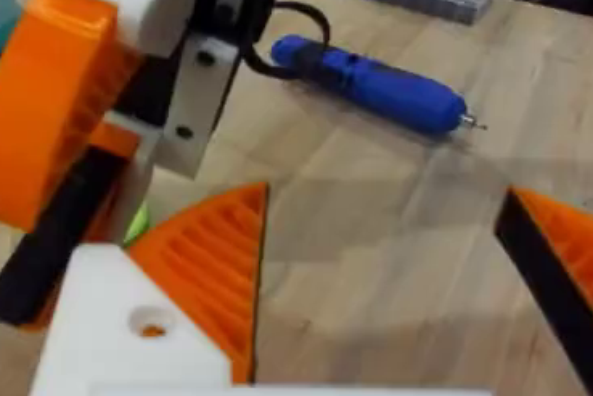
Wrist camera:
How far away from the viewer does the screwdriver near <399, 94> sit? Looks like 21.1 inches.
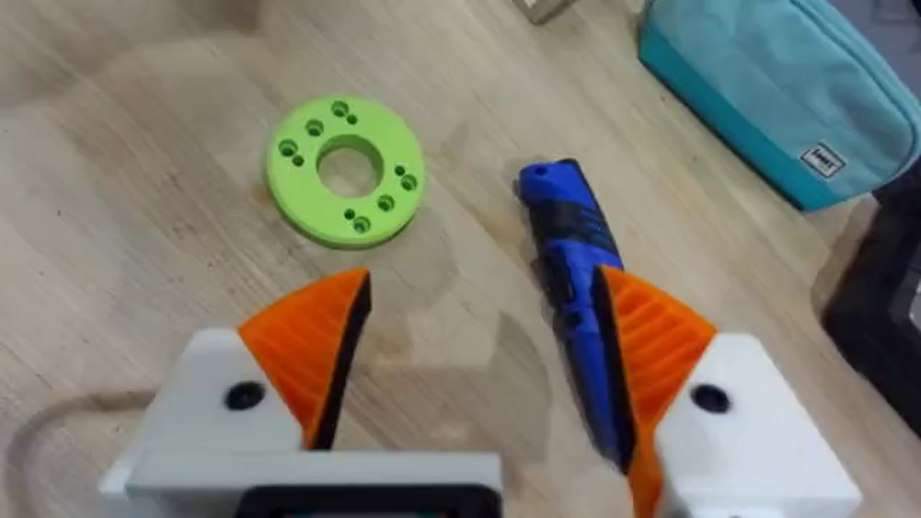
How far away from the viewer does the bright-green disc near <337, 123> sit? Looks like 11.8 inches.
